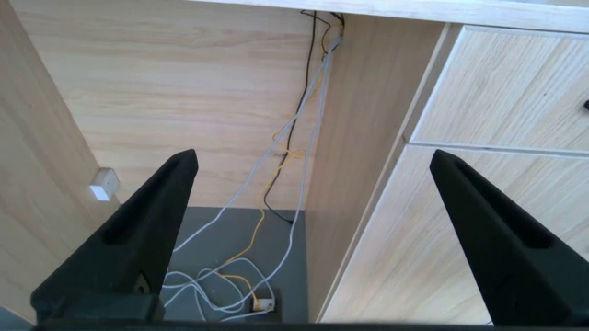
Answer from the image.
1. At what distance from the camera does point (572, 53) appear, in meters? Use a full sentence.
The camera is separated from point (572, 53) by 0.254 m.
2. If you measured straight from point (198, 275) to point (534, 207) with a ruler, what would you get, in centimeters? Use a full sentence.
From point (198, 275) to point (534, 207) it is 93.1 cm.
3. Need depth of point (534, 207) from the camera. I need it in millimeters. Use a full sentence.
Point (534, 207) appears at a camera distance of 407 mm.
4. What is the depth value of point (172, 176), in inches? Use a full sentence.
The range from the camera to point (172, 176) is 4.2 in.
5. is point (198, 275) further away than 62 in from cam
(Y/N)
N
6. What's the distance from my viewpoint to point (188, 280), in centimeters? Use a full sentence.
Measured from the camera, point (188, 280) is 101.6 cm away.
